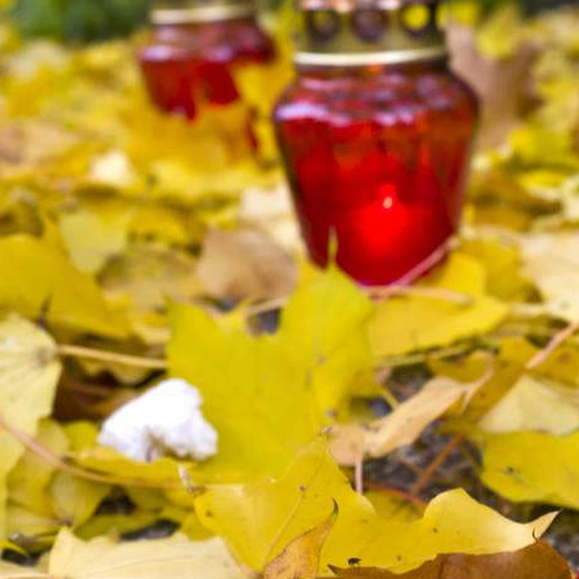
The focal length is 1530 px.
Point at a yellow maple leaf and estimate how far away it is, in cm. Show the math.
Position in the image: (355, 523)
Edge pixels: (193, 506), (543, 533)
Span in pixels = √((543 − 193)² + (533 − 506)²) = 351 px
True span ≈ 9.0 cm
Distance = focal length × true span / span in pixels = 1530 × 9.0 / 351 = 39.2 cm
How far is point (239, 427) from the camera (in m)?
0.521
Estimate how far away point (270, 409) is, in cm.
51.7
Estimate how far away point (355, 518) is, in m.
0.391
